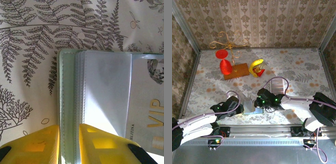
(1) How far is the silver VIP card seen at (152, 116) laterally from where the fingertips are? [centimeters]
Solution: 7.2 to the right
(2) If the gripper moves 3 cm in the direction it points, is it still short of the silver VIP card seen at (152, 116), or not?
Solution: no
